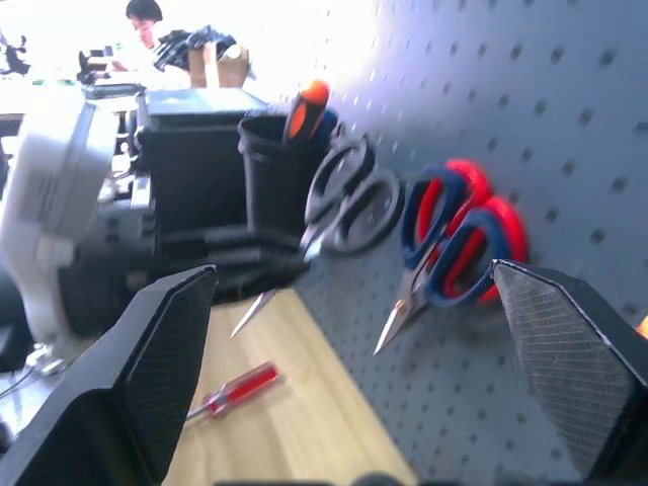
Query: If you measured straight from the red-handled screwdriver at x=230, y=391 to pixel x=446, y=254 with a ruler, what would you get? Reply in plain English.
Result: I get 29.3 cm.
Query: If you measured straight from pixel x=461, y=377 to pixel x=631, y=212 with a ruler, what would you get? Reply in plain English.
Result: I get 16.0 cm.
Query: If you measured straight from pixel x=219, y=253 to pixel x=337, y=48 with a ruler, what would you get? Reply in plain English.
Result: I get 27.5 cm.
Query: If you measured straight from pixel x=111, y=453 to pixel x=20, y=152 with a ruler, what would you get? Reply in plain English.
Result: I get 10.7 cm.
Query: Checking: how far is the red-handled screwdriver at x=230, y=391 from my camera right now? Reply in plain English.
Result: The camera is 42.2 cm from the red-handled screwdriver at x=230, y=391.
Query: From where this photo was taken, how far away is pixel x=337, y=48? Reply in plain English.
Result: About 38.6 cm from the camera.
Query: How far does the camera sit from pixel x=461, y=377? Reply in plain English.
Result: It's about 28.4 cm away.
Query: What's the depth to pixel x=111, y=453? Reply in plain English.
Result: The camera is 6.4 cm from pixel x=111, y=453.
